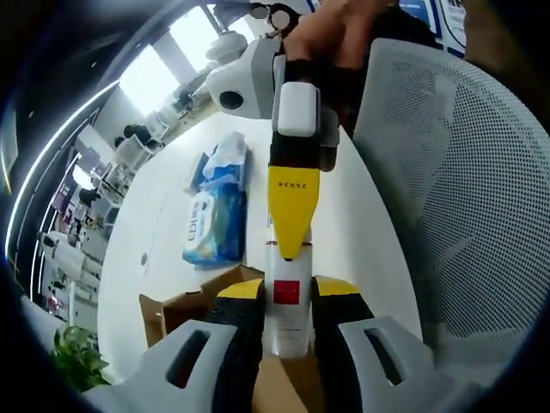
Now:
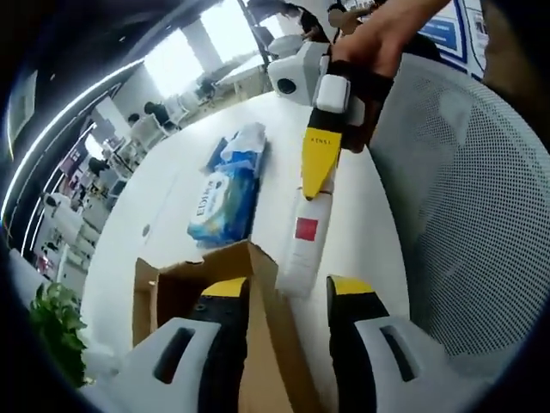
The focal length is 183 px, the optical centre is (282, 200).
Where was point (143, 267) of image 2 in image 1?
[147, 301]
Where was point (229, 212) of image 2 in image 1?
[219, 234]
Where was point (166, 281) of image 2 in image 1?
[170, 313]
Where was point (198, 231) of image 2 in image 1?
[193, 256]
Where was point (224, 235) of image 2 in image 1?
[219, 257]
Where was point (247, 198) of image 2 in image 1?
[236, 214]
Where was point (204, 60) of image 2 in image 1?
[178, 72]
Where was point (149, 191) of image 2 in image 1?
[141, 217]
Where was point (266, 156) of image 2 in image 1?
[249, 165]
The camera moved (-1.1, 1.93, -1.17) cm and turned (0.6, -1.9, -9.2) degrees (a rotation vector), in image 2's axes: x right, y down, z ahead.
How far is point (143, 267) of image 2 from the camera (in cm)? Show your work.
In image 1: (147, 301)
Lens distortion: too large to triangulate
Depth by eye ≈ 19.7 cm
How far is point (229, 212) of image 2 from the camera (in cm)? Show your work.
In image 1: (219, 234)
Lens distortion: small
Corrected for the turn = (219, 234) rotated by (-0.6, 1.9, 9.2) degrees = (221, 226)
Disparity in y = 226 - 212 = 14 px
Pixels from centre = 226 - 200 = 26 px
Depth = (focal length × move down - pixels from centre × move ahead) / disparity = (183 × 1.93 - 26 × (-1.17)) / 14 = (353.19 - (-30.42)) / 14 = 383.61 / 14 = 27.4 cm
